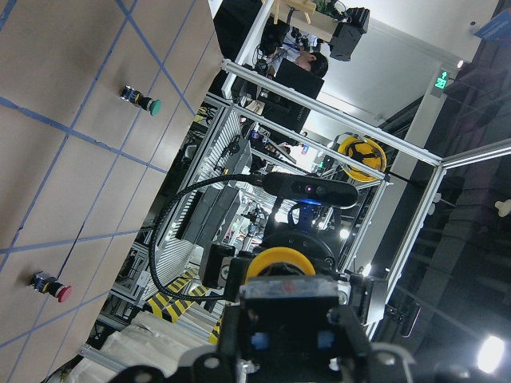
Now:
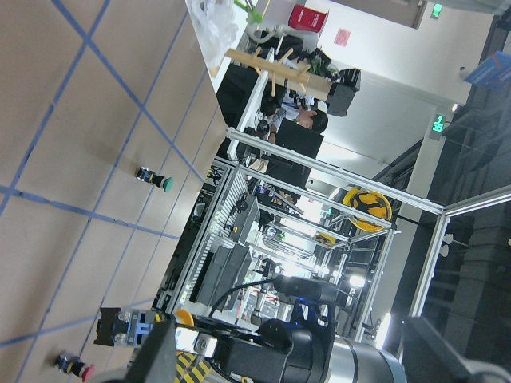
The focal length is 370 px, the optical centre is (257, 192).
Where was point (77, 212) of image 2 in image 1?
[53, 125]
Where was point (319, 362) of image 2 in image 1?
hidden
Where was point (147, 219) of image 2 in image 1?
[132, 145]
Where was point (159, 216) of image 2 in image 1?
[145, 145]
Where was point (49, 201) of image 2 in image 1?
[18, 107]
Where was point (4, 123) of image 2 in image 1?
out of view
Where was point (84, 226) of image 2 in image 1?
[60, 142]
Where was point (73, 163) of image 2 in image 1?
[47, 67]
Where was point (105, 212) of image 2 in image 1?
[85, 131]
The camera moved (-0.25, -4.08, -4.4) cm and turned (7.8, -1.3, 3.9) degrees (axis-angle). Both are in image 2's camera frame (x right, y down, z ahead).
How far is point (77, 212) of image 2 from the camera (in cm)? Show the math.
Same point in image 1: (53, 125)
Lens distortion: small
Without the rotation = (53, 125) rotated by (-7.8, 1.3, -3.9) degrees = (64, 190)
Parallax in y = 190 - 212 = -22 px
Pixels from centre = 190 - 192 = -2 px
Depth = (focal length * move down - pixels from centre * move ahead) / parallax = (370 * (-4.08) - (-2) * (-4.4)) / (-22) = (-1509.6 - 8.8) / (-22) = -1518.4 / (-22) = 69.0 cm
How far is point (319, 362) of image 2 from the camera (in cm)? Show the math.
Same point in image 1: hidden, so can't triangulate
Depth: about 42.2 cm
